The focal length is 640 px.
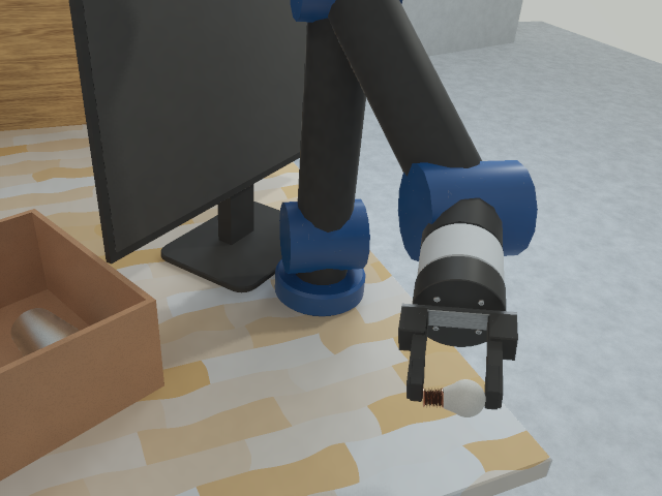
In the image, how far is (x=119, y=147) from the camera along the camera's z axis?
2.266 ft

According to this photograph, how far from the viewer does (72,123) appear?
4.397ft

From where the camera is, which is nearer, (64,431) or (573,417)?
(64,431)

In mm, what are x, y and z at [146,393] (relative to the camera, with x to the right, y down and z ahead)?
(-203, 160, 699)

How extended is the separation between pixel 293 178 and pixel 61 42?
53.8cm

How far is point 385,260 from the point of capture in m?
2.268

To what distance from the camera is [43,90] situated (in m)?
1.285

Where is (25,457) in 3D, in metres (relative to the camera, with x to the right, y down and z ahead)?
(-0.292, 0.200, 0.608)

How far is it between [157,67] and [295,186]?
0.489 m

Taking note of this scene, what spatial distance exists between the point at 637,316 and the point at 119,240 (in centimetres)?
184.8

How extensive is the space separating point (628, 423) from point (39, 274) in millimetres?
1495

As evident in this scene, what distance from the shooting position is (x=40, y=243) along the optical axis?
31.69 inches

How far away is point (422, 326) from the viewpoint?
48.2 cm

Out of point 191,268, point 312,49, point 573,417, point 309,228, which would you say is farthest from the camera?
point 573,417

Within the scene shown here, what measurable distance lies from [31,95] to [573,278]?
5.914ft

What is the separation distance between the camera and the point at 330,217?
78.6 cm

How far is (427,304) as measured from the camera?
50.4 cm

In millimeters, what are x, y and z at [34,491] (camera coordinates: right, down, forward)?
(-275, 226, 591)

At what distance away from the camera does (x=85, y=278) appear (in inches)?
29.33

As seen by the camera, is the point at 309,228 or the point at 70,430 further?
the point at 309,228

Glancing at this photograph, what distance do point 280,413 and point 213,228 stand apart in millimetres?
393

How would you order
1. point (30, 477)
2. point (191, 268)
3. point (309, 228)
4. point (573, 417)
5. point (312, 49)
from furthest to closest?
point (573, 417) → point (191, 268) → point (309, 228) → point (312, 49) → point (30, 477)

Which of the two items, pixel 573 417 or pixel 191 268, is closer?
pixel 191 268
